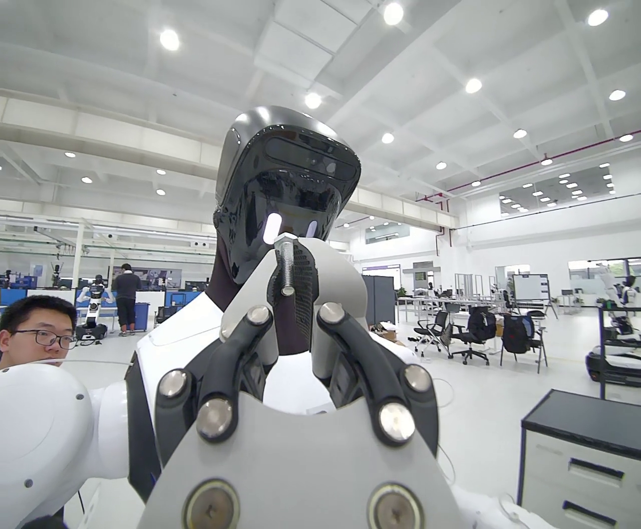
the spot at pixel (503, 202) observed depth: 653cm
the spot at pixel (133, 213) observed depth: 630cm
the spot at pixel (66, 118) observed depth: 356cm
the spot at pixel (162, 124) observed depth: 437cm
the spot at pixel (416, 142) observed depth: 488cm
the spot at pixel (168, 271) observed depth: 624cm
